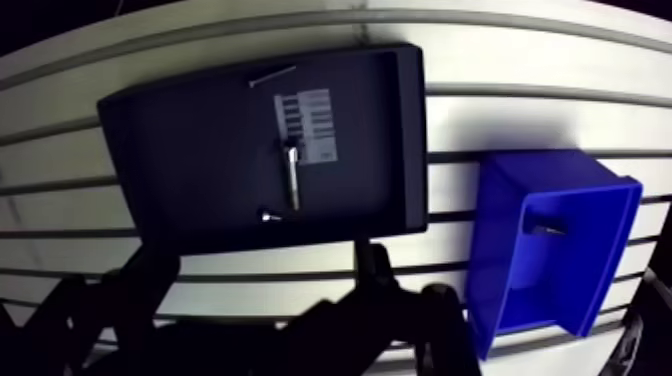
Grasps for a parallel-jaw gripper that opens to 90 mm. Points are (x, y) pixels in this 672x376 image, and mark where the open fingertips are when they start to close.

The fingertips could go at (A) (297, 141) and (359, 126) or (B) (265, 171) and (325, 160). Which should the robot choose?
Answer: B

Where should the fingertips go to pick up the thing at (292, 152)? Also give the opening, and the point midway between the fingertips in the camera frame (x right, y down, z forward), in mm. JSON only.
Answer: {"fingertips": [[272, 179], [317, 172]], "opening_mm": 32, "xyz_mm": [-26, -15, 262]}

